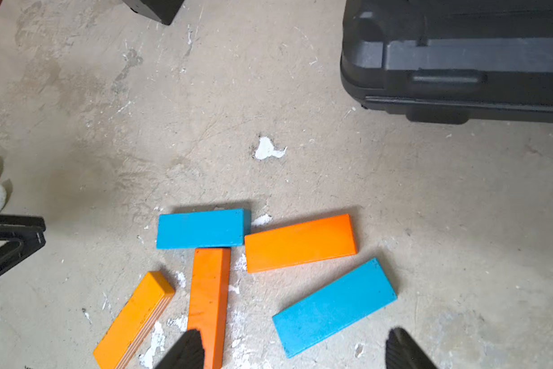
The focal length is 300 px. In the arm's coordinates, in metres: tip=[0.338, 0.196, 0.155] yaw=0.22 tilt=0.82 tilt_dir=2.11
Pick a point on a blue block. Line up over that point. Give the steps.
Blue block: pixel (358, 292)
Spot straight below the gripper: (353, 306)
Gap right in the picture: about 0.005 m
Gap up in the picture: about 0.009 m
Picture right, in the arm's axes = (cos(yaw), sin(yaw)) = (cos(0.22), sin(0.22)) = (0.976, 0.218)
Picture up, in the arm's axes = (-sin(yaw), cos(yaw)) = (-0.218, 0.976)
Move = gap right * picture right + gap up * picture up = 0.005 * (0.976, 0.218) + 0.009 * (-0.218, 0.976) = (0.003, 0.010) m
Goal = tip + move = (0.338, 0.196) + (0.003, 0.010) = (0.341, 0.206) m
Distance to move = sqrt(0.003^2 + 0.010^2) = 0.010 m
Lined up already (within 0.02 m)? 0.010 < 0.02, so yes
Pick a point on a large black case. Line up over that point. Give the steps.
Large black case: pixel (523, 11)
Spot straight below the gripper: (353, 306)
Gap right in the picture: about 0.110 m
Gap up in the picture: about 0.149 m
Picture right, in the arm's axes = (cos(yaw), sin(yaw)) = (cos(0.22), sin(0.22)) = (0.976, 0.218)
Picture up, in the arm's axes = (-sin(yaw), cos(yaw)) = (-0.218, 0.976)
Move = gap right * picture right + gap up * picture up = 0.110 * (0.976, 0.218) + 0.149 * (-0.218, 0.976) = (0.075, 0.169) m
Goal = tip + move = (0.338, 0.196) + (0.075, 0.169) = (0.413, 0.365) m
Distance to move = sqrt(0.075^2 + 0.169^2) = 0.185 m
Lined up already (within 0.02 m)? 0.185 >= 0.02, so no
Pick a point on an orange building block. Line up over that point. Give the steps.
Orange building block: pixel (209, 289)
Spot straight below the gripper: (353, 306)
Gap right in the picture: about -0.118 m
Gap up in the picture: about 0.009 m
Picture right, in the arm's axes = (cos(yaw), sin(yaw)) = (cos(0.22), sin(0.22)) = (0.976, 0.218)
Picture up, in the arm's axes = (-sin(yaw), cos(yaw)) = (-0.218, 0.976)
Move = gap right * picture right + gap up * picture up = -0.118 * (0.976, 0.218) + 0.009 * (-0.218, 0.976) = (-0.117, -0.017) m
Goal = tip + move = (0.338, 0.196) + (-0.117, -0.017) = (0.221, 0.179) m
Distance to move = sqrt((-0.117)^2 + (-0.017)^2) = 0.118 m
Lined up already (within 0.02 m)? 0.118 >= 0.02, so no
